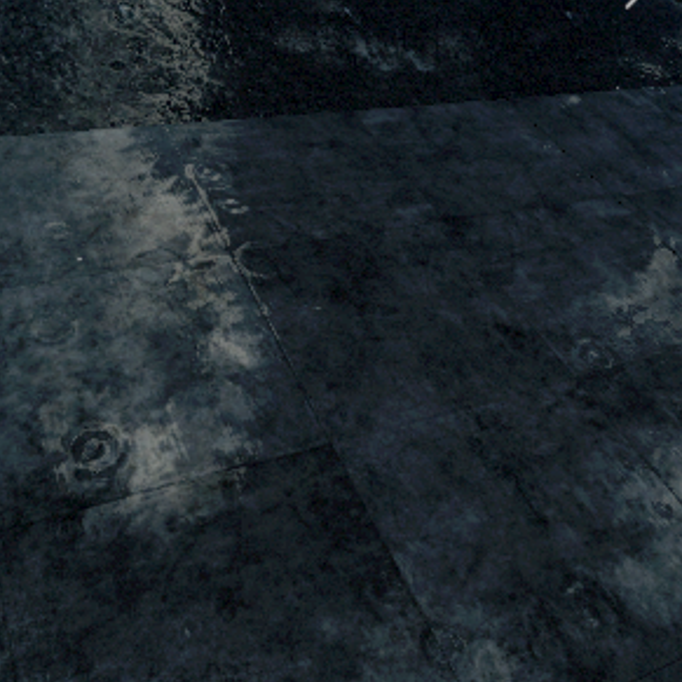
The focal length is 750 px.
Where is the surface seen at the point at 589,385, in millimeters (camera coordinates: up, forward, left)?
(-210, 3870, -1213)

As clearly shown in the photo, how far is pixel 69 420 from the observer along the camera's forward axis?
3011mm

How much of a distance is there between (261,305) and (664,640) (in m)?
2.19

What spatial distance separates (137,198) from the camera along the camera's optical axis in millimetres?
4059

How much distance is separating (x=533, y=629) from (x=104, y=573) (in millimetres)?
1586

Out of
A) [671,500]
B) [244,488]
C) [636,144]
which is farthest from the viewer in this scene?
[636,144]

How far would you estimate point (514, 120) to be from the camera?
5.63 meters

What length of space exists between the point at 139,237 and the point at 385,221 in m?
1.45

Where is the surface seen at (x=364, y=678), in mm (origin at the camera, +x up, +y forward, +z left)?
(-1141, 2626, -65)

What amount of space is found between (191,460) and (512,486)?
1.38 m

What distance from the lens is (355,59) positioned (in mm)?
6665

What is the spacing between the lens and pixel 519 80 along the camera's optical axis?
23.4 ft

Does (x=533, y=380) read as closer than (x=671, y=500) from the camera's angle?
No

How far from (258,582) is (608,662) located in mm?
1307

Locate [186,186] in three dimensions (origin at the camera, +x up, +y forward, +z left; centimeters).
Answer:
(90, 423, 91)

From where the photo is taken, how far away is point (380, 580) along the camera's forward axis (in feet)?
9.46

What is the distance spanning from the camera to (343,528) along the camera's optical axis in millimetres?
2991

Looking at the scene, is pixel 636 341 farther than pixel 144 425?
Yes

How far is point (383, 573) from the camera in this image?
291 cm

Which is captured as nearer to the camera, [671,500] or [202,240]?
[671,500]

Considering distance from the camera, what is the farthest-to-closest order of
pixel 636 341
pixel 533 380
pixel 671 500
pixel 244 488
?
pixel 636 341 → pixel 533 380 → pixel 671 500 → pixel 244 488

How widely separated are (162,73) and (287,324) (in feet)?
10.6

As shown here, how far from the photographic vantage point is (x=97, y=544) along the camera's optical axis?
2.70 meters
